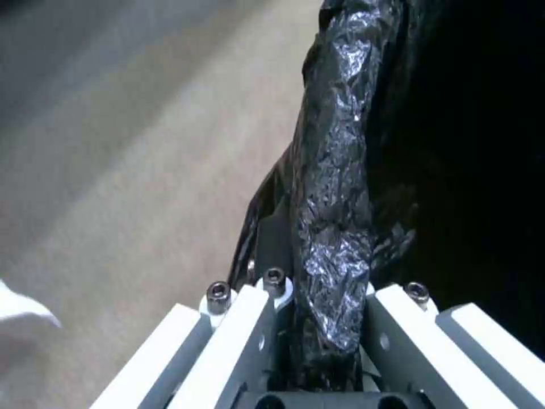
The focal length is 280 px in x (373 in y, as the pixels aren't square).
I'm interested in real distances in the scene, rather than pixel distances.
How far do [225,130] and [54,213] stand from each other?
0.959 feet

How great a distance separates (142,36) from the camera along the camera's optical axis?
510 mm

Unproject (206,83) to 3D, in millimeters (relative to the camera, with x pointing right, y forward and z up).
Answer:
(-137, 561, 185)

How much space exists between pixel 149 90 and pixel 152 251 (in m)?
0.255

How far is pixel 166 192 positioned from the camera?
1.525 feet

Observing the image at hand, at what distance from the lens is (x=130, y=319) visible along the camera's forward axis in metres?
0.381

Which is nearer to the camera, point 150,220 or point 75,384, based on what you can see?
point 75,384

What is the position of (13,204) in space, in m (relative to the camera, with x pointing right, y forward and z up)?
(-0.404, 0.427, 0.001)

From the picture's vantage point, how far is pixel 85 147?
1.564 ft

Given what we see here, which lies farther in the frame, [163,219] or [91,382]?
[163,219]

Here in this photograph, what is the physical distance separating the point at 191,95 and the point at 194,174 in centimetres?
13.8

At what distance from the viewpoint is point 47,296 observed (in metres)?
0.381

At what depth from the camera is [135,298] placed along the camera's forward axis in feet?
1.289

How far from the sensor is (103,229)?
425mm

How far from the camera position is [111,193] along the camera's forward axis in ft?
1.478

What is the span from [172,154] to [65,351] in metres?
0.269
